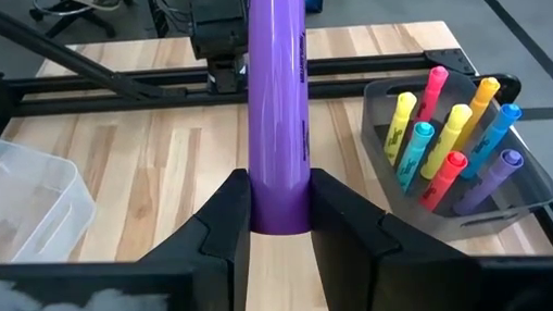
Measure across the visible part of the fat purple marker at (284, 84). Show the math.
Physical span ≈ 1.6 cm
Edge pixels: (248, 85), (306, 84)
Apparent span = √((306 - 248)² + (85 - 84)²) = 58 px
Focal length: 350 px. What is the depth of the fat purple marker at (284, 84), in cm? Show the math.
Depth = focal length · physical span / apparent span = 350 · 1.6 / 58 = 9.7 cm
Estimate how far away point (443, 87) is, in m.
0.47
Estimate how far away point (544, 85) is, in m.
1.69
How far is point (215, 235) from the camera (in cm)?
6.6
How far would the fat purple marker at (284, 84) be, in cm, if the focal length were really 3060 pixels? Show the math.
Depth = focal length · physical span / apparent span = 3060 · 1.6 / 58 = 84.4 cm
